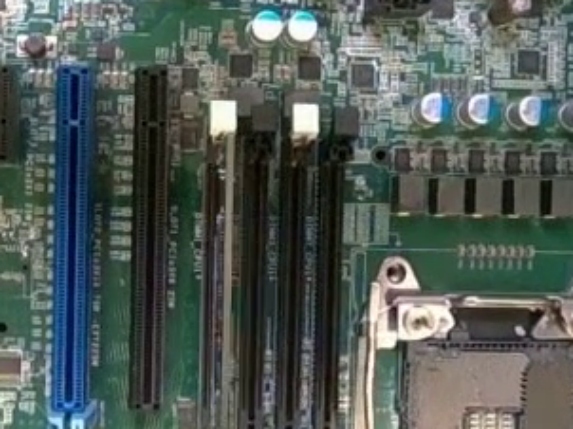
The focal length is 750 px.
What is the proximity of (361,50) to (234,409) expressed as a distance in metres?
0.104

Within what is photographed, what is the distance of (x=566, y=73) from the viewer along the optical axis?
8.72 inches

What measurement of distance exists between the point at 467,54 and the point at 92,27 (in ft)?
0.338

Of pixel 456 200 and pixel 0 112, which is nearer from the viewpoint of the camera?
pixel 0 112

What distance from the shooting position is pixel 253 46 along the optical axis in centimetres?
20.6

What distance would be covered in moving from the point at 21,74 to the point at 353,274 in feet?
0.346

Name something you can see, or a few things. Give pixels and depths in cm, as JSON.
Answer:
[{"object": "empty processor socket", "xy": [494, 414], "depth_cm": 21.6}]

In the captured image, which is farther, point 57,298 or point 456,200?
point 456,200

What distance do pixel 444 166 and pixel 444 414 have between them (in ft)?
0.224

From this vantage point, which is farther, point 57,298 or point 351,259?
point 351,259

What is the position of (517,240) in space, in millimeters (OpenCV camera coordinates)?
(62, 7, 218)

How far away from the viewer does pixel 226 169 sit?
0.639 ft

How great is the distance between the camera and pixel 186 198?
202 millimetres

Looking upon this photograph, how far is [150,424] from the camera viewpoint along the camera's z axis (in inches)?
7.89

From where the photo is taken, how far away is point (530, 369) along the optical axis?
21.7 cm

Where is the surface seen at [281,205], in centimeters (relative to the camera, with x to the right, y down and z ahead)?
(-0.2, -0.2, 20.4)

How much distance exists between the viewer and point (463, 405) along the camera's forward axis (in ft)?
0.701

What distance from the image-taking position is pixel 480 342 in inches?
8.44
